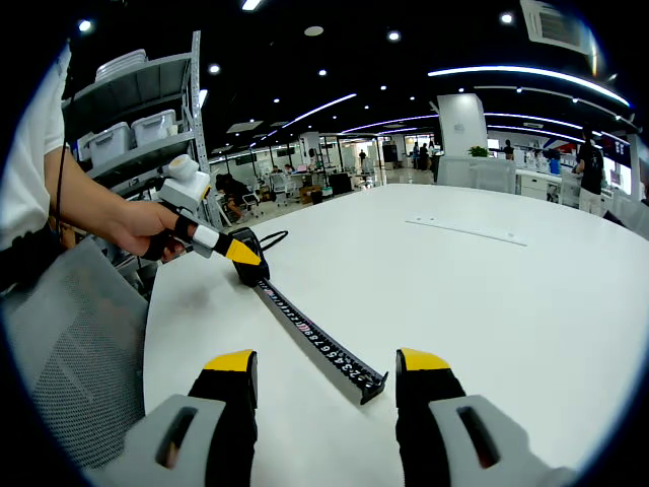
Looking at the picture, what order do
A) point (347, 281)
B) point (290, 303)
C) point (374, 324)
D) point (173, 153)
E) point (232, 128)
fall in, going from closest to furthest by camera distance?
point (374, 324) < point (290, 303) < point (347, 281) < point (173, 153) < point (232, 128)

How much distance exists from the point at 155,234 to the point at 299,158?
228.13 inches

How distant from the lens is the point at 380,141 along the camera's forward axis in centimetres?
520.9

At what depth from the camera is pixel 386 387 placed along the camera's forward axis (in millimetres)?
139

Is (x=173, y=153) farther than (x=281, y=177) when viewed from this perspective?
No

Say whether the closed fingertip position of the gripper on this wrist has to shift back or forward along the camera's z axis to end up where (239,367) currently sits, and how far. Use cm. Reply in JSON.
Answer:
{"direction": "back", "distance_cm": 4.5}

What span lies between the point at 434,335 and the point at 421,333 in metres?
0.01

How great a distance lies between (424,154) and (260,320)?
5.95 m

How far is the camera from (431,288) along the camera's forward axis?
0.797 feet

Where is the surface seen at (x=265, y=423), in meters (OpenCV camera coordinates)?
(-0.047, 0.131, 0.118)

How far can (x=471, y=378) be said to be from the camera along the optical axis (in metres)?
0.12

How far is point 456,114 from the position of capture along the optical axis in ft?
11.87

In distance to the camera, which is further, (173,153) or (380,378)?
(173,153)

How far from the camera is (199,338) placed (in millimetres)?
216

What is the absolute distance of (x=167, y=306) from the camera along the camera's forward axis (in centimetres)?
29.1

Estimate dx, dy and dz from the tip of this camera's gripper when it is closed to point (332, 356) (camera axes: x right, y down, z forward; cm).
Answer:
(0.0, 2.6, 3.8)

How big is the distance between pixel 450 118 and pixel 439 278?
17.921 feet

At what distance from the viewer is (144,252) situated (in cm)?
22.6

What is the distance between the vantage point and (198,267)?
0.44 metres

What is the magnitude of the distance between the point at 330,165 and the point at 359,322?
5513 millimetres

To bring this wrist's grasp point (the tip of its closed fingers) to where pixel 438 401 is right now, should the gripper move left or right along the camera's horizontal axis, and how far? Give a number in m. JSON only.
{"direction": "right", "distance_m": 0.035}

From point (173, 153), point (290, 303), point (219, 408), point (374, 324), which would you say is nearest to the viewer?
point (219, 408)

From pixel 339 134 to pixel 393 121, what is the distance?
5.189 ft

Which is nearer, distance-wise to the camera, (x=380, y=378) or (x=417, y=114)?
(x=380, y=378)

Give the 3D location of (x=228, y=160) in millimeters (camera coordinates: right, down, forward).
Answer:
(-2675, -2427, 5003)

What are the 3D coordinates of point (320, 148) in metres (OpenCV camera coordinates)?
(-0.179, -2.711, 5.259)

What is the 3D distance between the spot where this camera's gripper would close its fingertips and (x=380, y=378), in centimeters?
4.6
